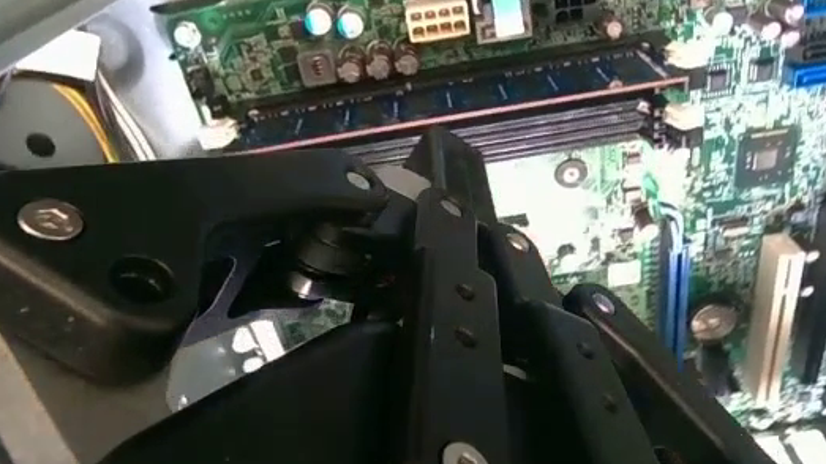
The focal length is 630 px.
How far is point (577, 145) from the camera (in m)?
0.214
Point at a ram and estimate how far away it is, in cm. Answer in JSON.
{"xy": [458, 98], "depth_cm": 18.3}
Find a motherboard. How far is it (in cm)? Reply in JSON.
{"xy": [741, 183], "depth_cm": 23.0}
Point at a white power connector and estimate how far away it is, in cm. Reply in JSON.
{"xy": [435, 18], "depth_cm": 18.5}
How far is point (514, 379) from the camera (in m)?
0.089
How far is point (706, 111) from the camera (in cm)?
21.6
